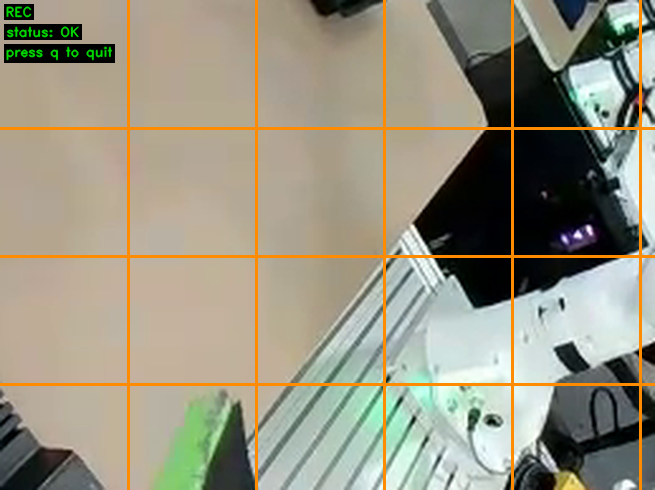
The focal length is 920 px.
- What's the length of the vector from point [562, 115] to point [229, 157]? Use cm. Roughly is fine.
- 145 cm.
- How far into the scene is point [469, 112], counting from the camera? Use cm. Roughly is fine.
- 112 cm.
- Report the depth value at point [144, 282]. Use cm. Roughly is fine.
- 59 cm.
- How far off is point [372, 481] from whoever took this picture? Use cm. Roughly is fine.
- 95 cm.
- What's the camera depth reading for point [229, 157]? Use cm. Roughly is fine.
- 72 cm.
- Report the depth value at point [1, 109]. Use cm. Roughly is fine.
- 54 cm.
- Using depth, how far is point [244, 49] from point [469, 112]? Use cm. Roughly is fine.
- 42 cm.
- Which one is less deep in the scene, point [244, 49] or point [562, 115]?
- Point [244, 49].
